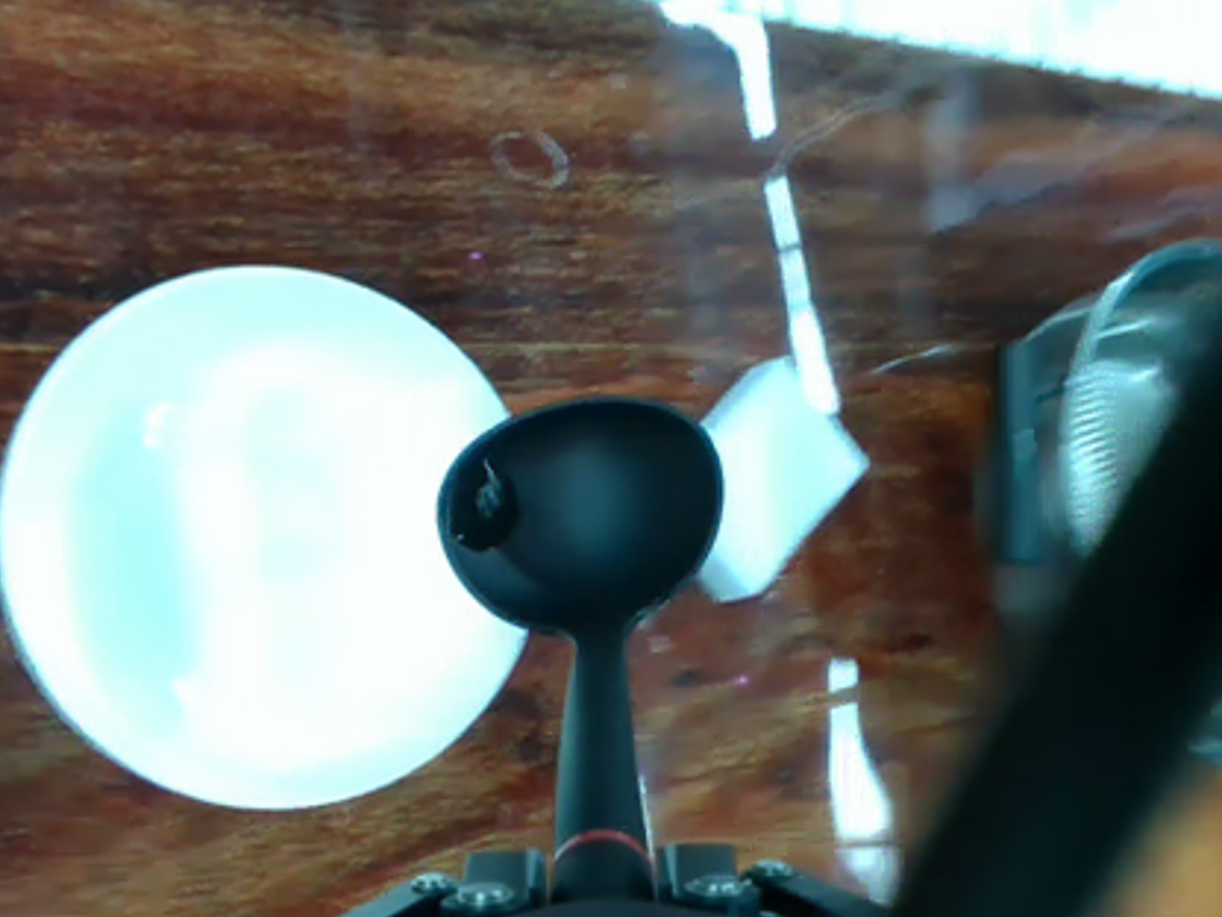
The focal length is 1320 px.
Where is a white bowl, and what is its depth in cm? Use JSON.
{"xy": [262, 648], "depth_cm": 51.3}
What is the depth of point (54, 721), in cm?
48.1
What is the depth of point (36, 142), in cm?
50.1
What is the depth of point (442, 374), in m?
0.492
